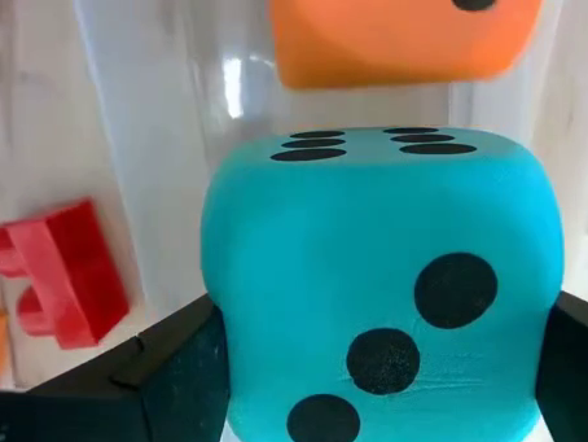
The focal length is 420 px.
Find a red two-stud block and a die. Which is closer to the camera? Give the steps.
Red two-stud block: at (45, 248), depth ≈ 17.6 cm
Die: at (382, 232), depth ≈ 7.6 cm
Compare the depths: 7.6 < 17.6
Closer to the camera: die
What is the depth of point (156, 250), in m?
0.212
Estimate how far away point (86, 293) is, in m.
0.189
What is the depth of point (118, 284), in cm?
21.2
